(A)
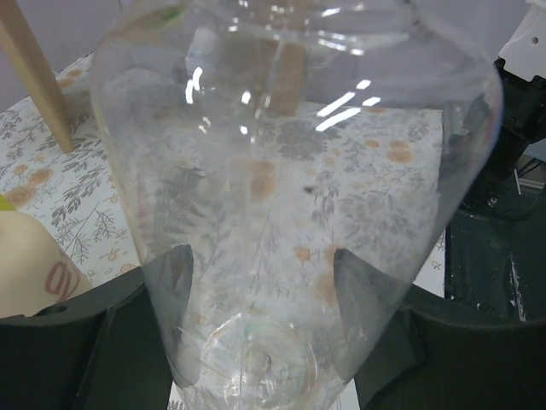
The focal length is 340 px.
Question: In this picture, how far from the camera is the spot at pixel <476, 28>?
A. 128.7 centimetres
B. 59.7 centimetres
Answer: B. 59.7 centimetres

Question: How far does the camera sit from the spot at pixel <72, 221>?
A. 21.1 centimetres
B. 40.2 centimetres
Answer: B. 40.2 centimetres

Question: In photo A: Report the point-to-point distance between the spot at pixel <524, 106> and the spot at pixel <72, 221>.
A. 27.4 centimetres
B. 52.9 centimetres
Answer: B. 52.9 centimetres

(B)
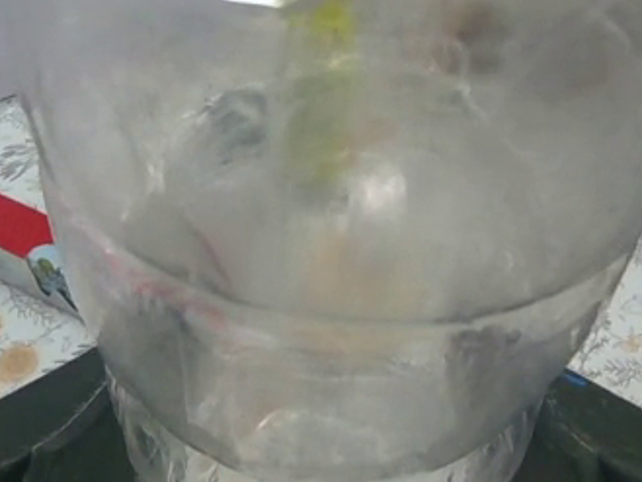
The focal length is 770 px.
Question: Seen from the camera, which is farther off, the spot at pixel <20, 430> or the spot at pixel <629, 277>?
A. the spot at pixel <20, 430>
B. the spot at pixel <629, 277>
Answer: B. the spot at pixel <629, 277>

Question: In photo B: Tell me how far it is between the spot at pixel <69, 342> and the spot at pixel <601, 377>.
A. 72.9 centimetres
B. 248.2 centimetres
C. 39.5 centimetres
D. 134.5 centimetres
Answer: C. 39.5 centimetres

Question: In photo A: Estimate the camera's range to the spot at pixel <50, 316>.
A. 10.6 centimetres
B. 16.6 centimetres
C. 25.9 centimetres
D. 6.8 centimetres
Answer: D. 6.8 centimetres

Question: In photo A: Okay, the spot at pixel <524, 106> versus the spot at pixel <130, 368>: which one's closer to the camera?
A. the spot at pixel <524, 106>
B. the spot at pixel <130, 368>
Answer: B. the spot at pixel <130, 368>

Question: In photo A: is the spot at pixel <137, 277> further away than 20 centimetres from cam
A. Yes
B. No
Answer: B. No

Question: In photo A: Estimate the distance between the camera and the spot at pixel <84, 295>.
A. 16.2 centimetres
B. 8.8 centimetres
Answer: B. 8.8 centimetres

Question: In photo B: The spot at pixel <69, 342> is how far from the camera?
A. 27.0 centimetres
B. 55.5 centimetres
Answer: B. 55.5 centimetres

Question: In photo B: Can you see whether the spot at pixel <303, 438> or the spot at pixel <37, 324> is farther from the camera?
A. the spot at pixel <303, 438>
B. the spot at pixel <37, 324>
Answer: B. the spot at pixel <37, 324>

